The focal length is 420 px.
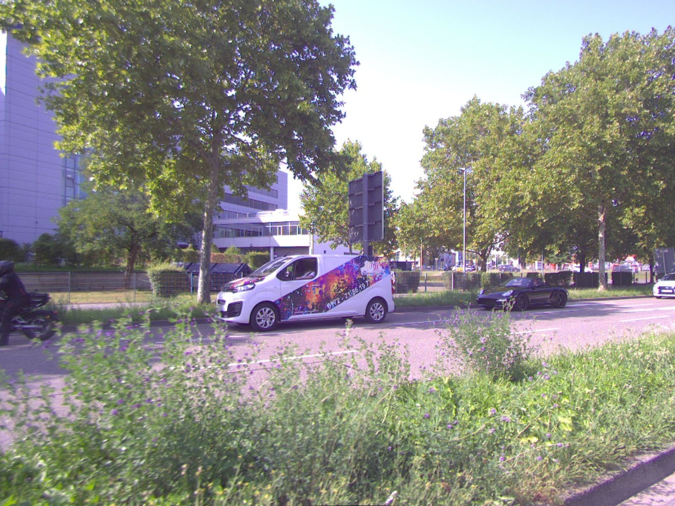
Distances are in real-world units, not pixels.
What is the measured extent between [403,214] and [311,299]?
82.5 feet

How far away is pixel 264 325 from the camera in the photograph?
10.1 m

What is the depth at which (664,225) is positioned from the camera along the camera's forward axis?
31.5 metres

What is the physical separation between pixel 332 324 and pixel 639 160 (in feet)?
74.4

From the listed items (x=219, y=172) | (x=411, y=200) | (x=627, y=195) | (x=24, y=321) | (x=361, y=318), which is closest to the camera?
(x=24, y=321)

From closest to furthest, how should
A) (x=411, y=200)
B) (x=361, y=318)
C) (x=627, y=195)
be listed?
(x=361, y=318) → (x=627, y=195) → (x=411, y=200)

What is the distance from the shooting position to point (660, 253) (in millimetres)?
28298

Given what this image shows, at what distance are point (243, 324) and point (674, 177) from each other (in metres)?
25.4

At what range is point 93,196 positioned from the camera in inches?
955

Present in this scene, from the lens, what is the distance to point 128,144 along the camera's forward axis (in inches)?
509

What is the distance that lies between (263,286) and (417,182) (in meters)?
26.4

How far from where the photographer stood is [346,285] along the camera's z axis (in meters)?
11.3

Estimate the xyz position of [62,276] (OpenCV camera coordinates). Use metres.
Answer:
(-18.40, 1.55, 28.60)

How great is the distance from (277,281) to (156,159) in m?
8.82

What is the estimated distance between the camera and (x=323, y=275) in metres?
10.9

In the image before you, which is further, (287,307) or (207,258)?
(207,258)

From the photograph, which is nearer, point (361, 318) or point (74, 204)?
point (361, 318)

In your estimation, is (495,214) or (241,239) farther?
(241,239)

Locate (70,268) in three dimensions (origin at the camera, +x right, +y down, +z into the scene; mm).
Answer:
(-18383, 1063, 29408)

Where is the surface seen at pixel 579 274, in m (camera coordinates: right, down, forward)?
(22.31, 1.90, 37.43)

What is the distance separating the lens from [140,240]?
24414 mm

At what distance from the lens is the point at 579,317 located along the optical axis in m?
12.1

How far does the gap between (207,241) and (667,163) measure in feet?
87.7
